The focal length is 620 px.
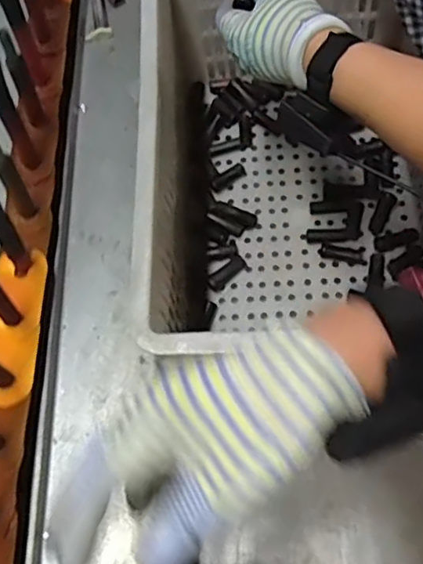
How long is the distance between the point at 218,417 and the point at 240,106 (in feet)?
1.966

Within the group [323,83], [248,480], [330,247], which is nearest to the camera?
[248,480]

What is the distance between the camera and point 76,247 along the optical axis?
58.7cm

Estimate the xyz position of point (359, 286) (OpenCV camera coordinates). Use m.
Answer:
(0.169, 0.004, 0.726)

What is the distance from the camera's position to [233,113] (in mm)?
813

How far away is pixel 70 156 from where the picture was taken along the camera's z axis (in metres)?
0.619

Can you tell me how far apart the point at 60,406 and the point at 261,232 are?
33.8cm

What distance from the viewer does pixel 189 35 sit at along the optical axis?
759mm

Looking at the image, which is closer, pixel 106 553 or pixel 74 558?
pixel 74 558

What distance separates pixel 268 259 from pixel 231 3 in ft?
0.977

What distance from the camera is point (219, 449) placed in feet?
0.969

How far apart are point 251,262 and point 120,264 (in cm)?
21.8

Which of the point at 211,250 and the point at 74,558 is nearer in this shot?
the point at 74,558

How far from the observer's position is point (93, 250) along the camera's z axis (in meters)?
0.585

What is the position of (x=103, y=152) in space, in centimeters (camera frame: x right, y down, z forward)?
(-10.9, -13.2, 62.3)

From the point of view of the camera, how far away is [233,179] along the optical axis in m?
0.786

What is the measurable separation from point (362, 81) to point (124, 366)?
302 mm

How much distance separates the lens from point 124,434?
0.301m

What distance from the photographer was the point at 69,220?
59.8 centimetres

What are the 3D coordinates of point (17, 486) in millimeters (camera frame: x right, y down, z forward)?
(-153, 160, 497)

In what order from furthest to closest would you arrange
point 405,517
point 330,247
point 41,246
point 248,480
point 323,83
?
point 330,247 > point 405,517 > point 41,246 > point 323,83 > point 248,480

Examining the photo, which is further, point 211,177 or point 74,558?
point 211,177

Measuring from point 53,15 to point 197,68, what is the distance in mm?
220
